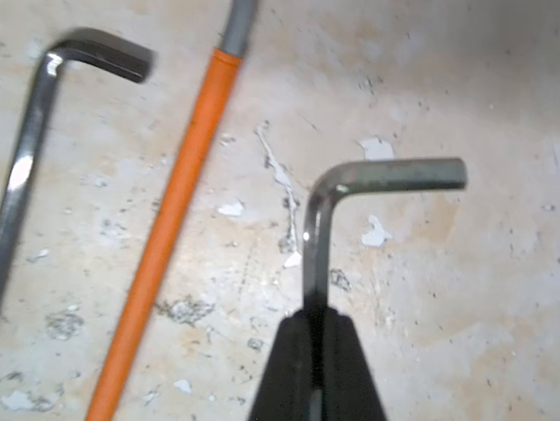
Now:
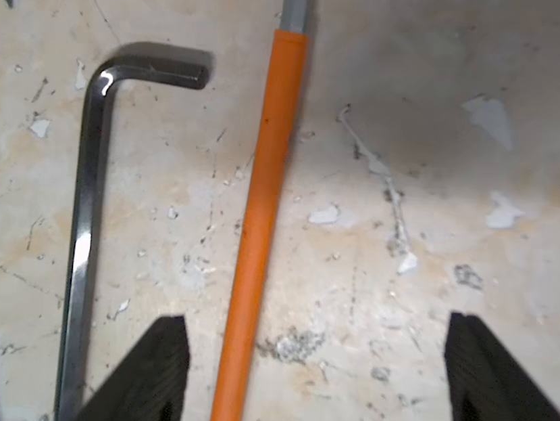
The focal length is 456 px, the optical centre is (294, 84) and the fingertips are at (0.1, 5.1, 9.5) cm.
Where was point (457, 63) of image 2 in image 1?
[362, 107]
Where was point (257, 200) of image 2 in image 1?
[176, 186]
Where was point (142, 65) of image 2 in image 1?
[92, 53]
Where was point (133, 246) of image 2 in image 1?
[60, 203]
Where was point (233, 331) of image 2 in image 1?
[137, 290]
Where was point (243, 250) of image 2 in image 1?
[157, 225]
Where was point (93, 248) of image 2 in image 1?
[23, 198]
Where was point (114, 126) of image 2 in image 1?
[58, 98]
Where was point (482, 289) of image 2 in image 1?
[348, 291]
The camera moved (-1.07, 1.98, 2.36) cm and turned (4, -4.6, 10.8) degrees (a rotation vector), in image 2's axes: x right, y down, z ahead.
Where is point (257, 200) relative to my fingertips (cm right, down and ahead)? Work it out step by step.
Same point in image 1: (176, 186)
Lens distortion: small
Without the rotation = (176, 186) rotated by (-4, 4.6, -10.8) degrees = (236, 235)
Shift in y = 235 - 200 = 35 px
Pixels from centre = 235 - 84 = 151 px
Depth = (focal length * move down - pixels from centre * move ahead) / shift = (456 * 1.98 - 151 * 2.36) / 35 = (902.88 - 356.36) / 35 = 546.52 / 35 = 15.6 cm
Right of the camera ~ -1.3 cm
Down from the camera ~ 3.7 cm
Offset = (right, down, depth) - fingertips = (-1.3, 3.7, 15.6) - (0.1, 5.1, 9.5) = (-1.4, -1.4, 6.1) cm
Would closing now pinch that exact spot? no
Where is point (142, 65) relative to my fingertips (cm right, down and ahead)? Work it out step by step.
Same point in image 1: (92, 53)
Lens distortion: small
Without the rotation = (92, 53) rotated by (-4, 4.6, -10.8) degrees = (135, 119)
Shift in y = 119 - 65 = 54 px
Pixels from centre = 119 - 84 = 35 px
Depth = (focal length * move down - pixels from centre * move ahead) / shift = (456 * 1.98 - 35 * 2.36) / 54 = (902.88 - 82.6) / 54 = 820.28 / 54 = 15.2 cm
Right of the camera = (x - centre x) * depth / focal length = (142 - 294) * 15.2 / 456 = -5.1 cm
Down from the camera = (y - centre y) * depth / focal length = (65 - 84) * 15.2 / 456 = -0.6 cm
Offset = (right, down, depth) - fingertips = (-5.1, -0.6, 15.2) - (0.1, 5.1, 9.5) = (-5.2, -5.7, 5.7) cm
Would closing now pinch that exact spot? no
